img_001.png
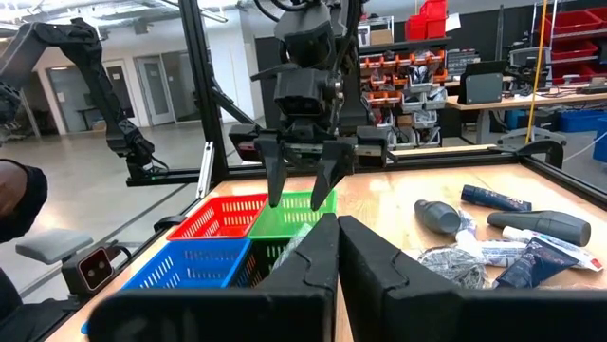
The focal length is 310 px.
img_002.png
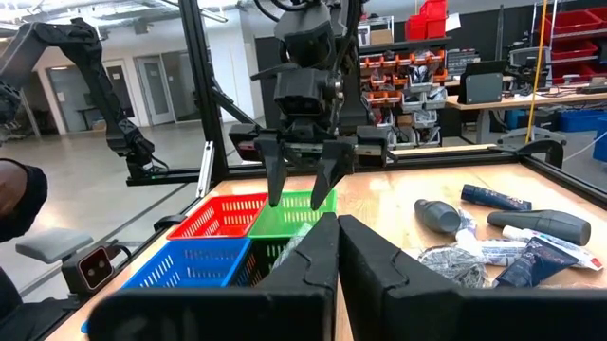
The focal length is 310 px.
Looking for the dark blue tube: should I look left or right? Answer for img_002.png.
right
